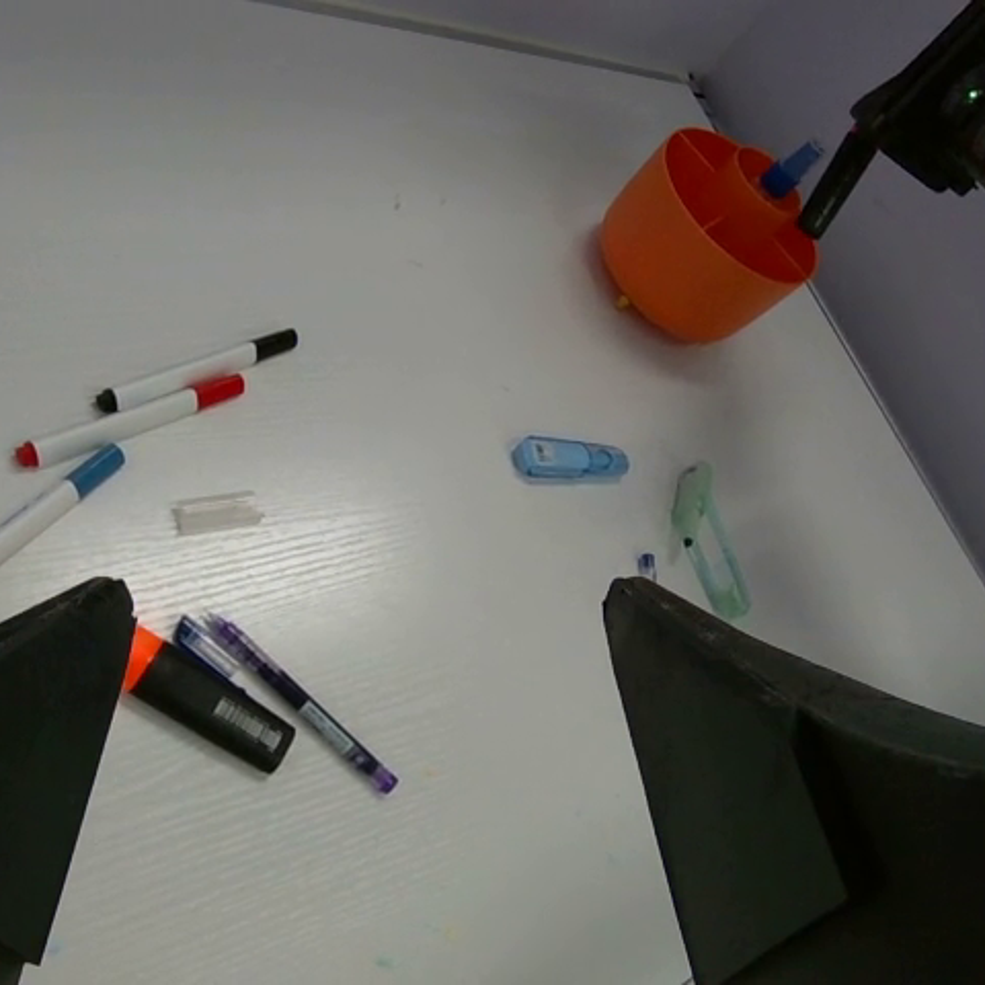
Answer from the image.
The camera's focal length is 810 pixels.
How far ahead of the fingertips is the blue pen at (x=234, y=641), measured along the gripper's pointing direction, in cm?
10.6 centimeters
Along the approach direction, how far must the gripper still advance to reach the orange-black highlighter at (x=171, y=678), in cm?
7.8 centimeters
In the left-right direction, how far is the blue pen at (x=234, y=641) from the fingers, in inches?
left 2.8 inches
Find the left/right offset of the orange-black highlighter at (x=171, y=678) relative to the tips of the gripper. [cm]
left 9.2 centimeters
